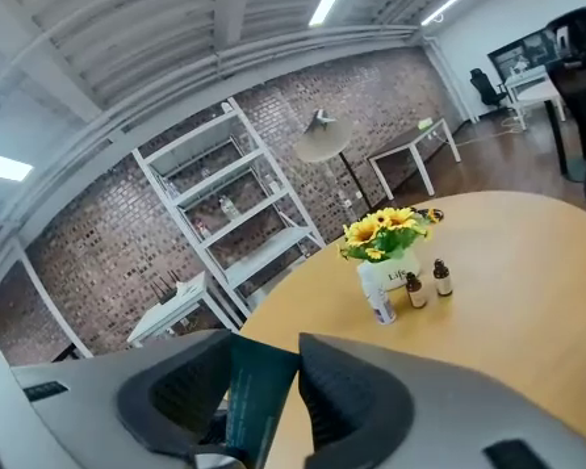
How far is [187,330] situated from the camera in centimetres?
208.2

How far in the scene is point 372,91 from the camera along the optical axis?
290.9 cm

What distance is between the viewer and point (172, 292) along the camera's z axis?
5.331 ft

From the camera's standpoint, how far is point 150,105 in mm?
1557

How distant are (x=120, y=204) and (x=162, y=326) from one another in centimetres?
149.7

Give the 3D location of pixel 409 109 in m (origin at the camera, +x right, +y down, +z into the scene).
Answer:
(2.287, -2.354, 3.226)

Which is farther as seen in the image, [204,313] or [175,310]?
[204,313]

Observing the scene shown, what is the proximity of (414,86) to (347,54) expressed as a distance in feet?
5.675

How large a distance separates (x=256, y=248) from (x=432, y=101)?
4.906 meters

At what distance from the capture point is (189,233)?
4.788 feet

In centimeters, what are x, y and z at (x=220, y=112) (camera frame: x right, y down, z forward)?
(-86.5, -151.9, 210.8)

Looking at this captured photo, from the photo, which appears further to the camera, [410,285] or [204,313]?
[204,313]

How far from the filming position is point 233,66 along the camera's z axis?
1.856 m

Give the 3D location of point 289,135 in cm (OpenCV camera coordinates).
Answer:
(-2.1, -127.7, 242.2)

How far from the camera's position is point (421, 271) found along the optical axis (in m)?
0.452

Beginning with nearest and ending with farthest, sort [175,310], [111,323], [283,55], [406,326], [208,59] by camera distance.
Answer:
[406,326], [175,310], [208,59], [111,323], [283,55]

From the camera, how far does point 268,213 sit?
2.359 meters

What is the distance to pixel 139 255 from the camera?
186.9 cm

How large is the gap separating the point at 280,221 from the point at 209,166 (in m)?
1.072

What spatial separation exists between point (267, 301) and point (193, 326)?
196.1 centimetres

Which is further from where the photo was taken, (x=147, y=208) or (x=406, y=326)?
(x=147, y=208)

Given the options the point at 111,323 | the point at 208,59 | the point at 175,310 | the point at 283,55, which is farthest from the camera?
the point at 283,55

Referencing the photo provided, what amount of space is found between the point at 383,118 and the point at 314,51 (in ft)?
5.077
